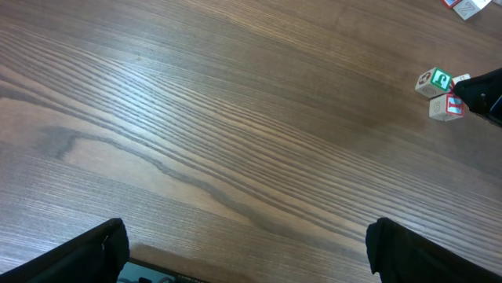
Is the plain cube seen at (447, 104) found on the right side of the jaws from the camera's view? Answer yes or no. Yes
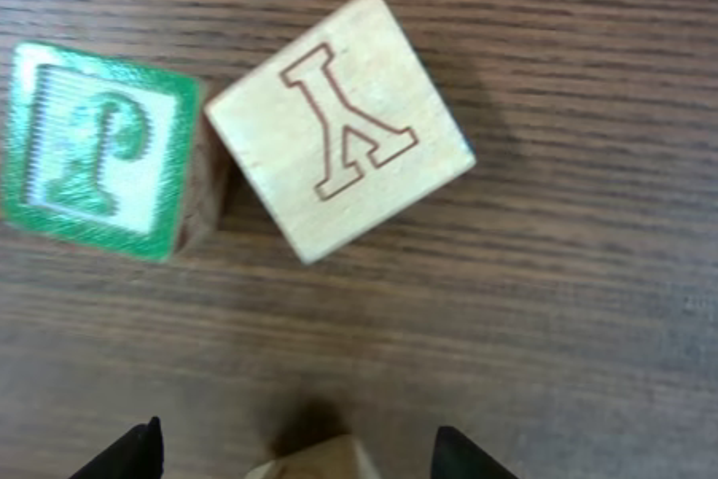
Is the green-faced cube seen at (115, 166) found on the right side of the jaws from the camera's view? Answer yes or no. No
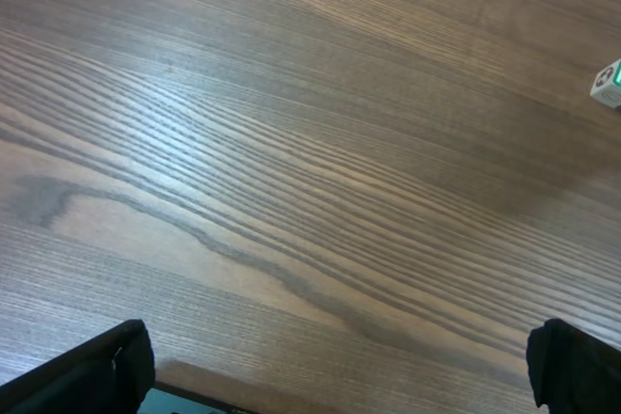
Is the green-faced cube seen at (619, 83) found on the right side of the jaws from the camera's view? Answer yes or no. Yes
